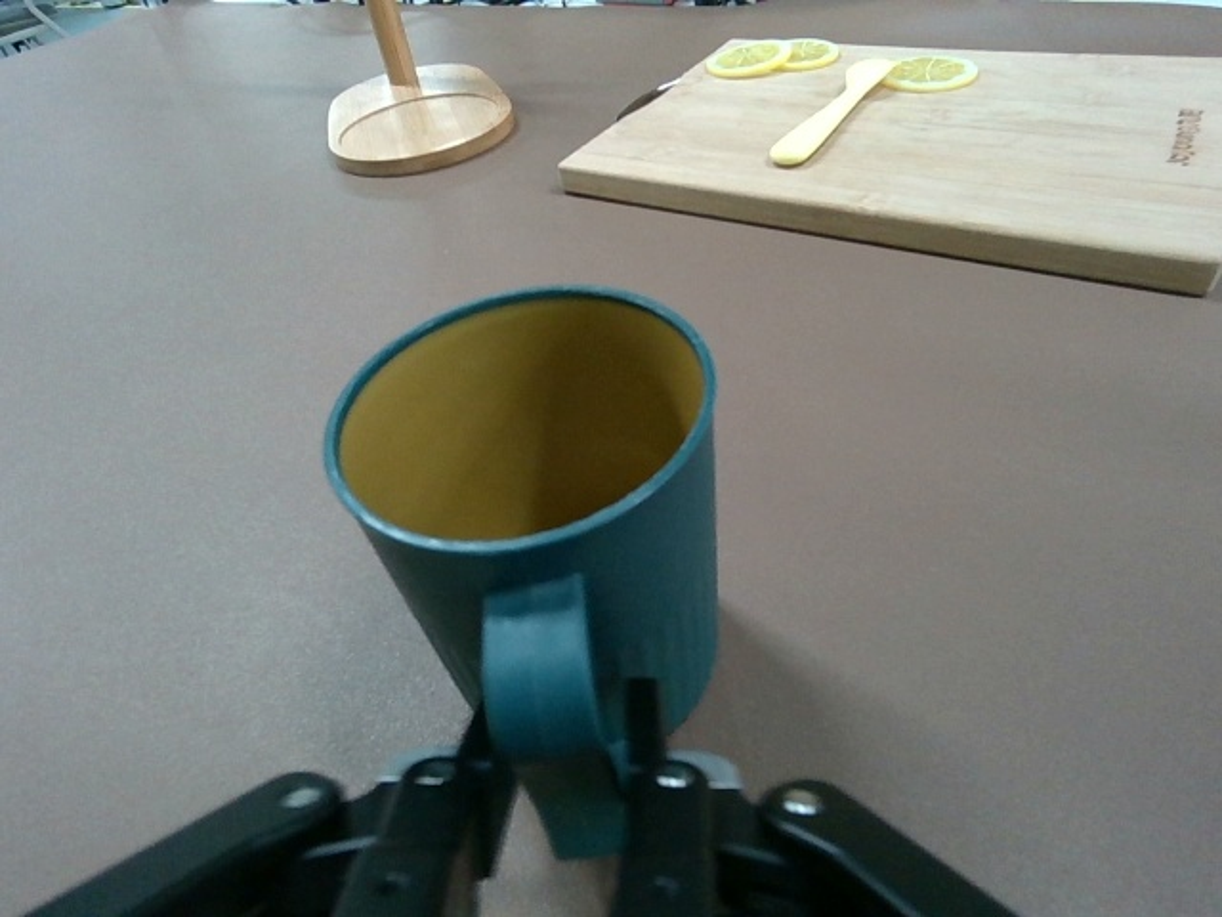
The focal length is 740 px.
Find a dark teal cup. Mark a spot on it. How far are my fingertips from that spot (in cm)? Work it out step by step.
Where the fingertips would meet: pixel (570, 747), depth ≈ 16.4 cm
Dark teal cup: pixel (520, 453), depth ≈ 19.5 cm
Forward = object depth - fingertip depth = 19.5 - 16.4 = 3.1 cm
Right of the fingertips ≈ -1.5 cm
Down from the fingertips ≈ -6.6 cm
Straight-line distance = sqrt(forward^2 + right^2 + down^2) = sqrt(3.1^2 + (-1.5)^2 + (-6.6)^2) = 7.4 cm
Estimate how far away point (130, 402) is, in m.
0.346
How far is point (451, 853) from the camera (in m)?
0.100
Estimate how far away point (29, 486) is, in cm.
31.1
